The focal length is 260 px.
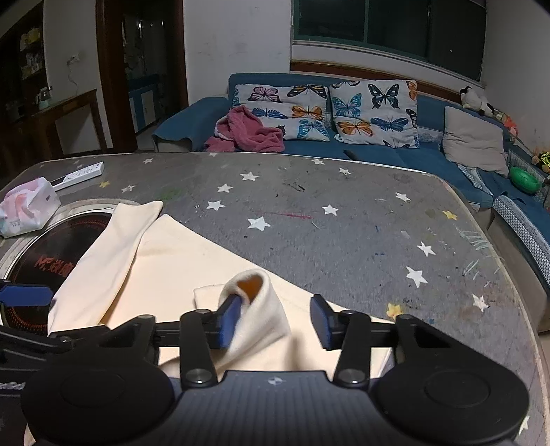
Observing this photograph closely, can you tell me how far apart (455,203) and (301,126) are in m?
1.203

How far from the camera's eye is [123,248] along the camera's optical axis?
263 millimetres

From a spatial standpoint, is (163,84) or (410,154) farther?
(163,84)

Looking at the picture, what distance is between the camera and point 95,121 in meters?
1.887

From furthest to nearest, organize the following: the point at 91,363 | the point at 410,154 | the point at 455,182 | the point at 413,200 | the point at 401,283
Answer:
the point at 410,154, the point at 455,182, the point at 413,200, the point at 401,283, the point at 91,363

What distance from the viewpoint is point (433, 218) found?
13.21 inches

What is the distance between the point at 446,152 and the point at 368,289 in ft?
5.820

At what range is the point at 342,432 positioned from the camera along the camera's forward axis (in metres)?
0.035

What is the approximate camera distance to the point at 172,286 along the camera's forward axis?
0.754 feet

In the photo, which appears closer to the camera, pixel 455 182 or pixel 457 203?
pixel 457 203

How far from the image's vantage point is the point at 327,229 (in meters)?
0.311

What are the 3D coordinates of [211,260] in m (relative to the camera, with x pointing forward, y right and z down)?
(0.258, -0.065, 0.038)

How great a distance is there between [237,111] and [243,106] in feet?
0.166

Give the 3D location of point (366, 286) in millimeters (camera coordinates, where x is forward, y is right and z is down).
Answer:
(241, 91, 62)

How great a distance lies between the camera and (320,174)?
0.425 m

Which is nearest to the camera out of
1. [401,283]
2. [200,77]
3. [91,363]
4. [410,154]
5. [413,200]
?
[91,363]

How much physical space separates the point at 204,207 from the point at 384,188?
0.282 meters

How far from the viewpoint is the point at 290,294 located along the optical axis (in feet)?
0.728

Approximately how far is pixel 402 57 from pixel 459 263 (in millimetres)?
2392

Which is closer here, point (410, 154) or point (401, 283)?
point (401, 283)

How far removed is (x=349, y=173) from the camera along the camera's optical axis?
0.433 metres

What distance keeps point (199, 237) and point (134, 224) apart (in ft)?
0.343

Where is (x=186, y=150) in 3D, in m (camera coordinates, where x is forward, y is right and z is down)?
(1.144, -0.418, -0.346)
